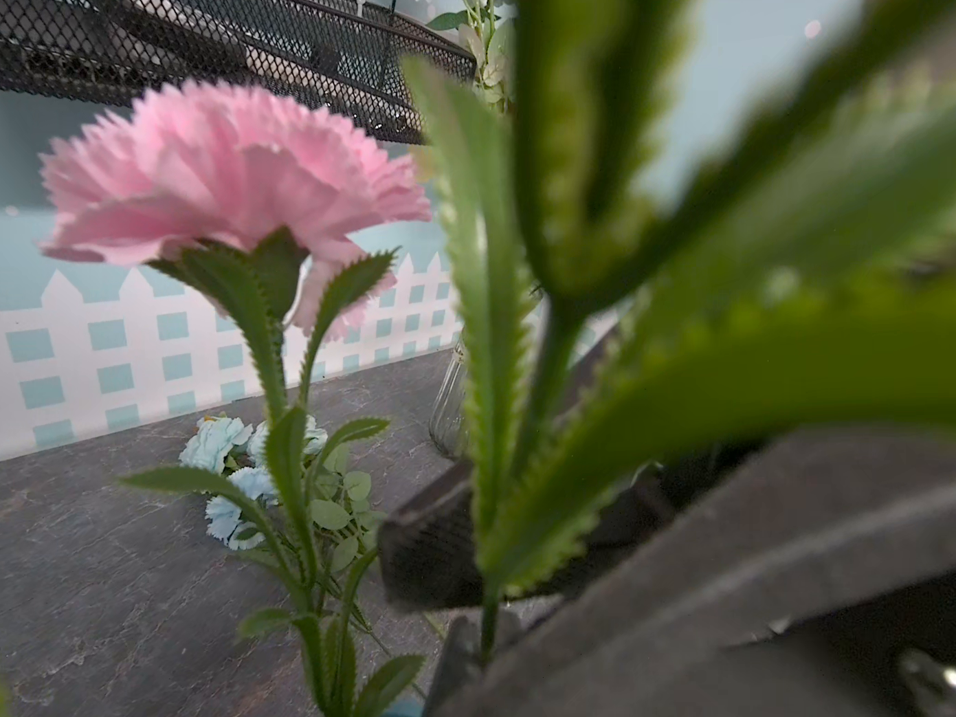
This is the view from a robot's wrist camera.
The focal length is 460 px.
### What is the lateral distance, with direction, from the gripper tips to the pink carnation at pixel (152, 196)?
[a] left: 5.3 centimetres
[b] right: 5.3 centimetres
a

### Estimate the camera's range to the pink carnation at pixel (152, 196).
[a] 7.4 centimetres
[b] 16.8 centimetres
[c] 11.2 centimetres
a

